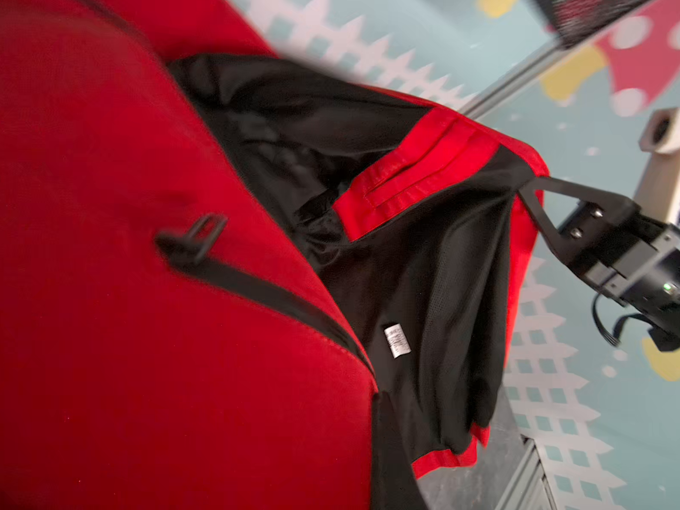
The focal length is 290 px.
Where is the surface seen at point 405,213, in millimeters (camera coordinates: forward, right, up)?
(287, 68, 40)

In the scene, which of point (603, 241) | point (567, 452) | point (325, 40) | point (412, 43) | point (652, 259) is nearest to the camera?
point (652, 259)

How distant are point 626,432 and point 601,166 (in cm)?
48.2

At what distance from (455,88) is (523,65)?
145 millimetres

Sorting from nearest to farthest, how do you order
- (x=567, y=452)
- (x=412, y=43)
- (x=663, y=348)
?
(x=663, y=348) → (x=412, y=43) → (x=567, y=452)

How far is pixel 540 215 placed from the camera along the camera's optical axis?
0.250 meters

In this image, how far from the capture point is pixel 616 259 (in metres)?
0.212

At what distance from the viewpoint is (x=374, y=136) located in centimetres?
29.5

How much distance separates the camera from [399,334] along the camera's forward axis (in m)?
0.311

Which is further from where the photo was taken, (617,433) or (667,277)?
(617,433)

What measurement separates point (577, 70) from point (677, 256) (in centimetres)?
50.8

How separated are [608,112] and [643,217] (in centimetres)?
44.4

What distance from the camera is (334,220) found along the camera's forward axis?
315mm

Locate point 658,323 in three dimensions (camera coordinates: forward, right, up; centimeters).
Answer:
(23.3, 28.4, -5.8)

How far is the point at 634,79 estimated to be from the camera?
45.8 cm

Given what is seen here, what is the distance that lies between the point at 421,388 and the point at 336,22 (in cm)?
45.6

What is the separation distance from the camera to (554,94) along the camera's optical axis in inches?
21.70

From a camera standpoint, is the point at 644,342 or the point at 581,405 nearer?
the point at 644,342

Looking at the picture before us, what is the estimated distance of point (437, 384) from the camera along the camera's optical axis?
11.81 inches

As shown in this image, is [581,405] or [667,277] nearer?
[667,277]

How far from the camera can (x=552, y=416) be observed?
610mm

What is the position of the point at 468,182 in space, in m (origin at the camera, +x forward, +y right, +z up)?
(0.259, 0.122, 0.064)

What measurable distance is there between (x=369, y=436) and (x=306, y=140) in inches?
11.32
